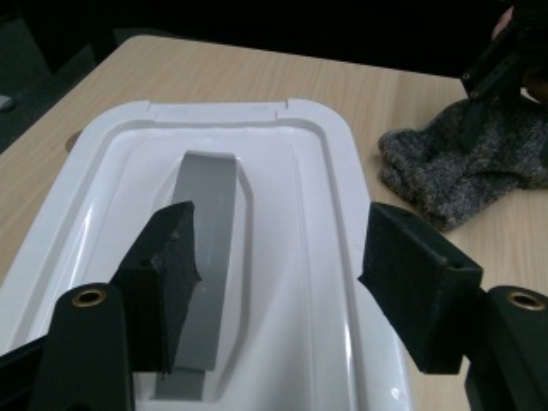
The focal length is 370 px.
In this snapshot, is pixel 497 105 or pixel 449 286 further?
pixel 497 105

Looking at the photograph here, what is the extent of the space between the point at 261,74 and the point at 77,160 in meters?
0.34

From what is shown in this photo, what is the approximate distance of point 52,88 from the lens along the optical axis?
165.4cm

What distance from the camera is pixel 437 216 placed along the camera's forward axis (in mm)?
337

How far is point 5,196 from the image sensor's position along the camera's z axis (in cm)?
36.5

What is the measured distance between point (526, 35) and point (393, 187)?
0.535 ft

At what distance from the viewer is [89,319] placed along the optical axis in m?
0.06

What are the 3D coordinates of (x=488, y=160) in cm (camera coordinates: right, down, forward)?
(19.3, -4.1, 34.8)

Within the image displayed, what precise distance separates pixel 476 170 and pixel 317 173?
210 mm

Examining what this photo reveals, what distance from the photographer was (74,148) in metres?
0.22

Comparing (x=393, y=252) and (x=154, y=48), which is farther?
(x=154, y=48)

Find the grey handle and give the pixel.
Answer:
(206, 213)

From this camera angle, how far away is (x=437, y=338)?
0.248 feet

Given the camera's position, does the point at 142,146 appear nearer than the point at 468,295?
No

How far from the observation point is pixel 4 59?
1.83 m

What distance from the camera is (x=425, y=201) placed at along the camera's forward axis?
1.100 ft

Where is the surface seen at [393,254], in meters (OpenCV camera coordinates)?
(0.028, 0.011, 0.089)

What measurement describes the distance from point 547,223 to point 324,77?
0.30 m
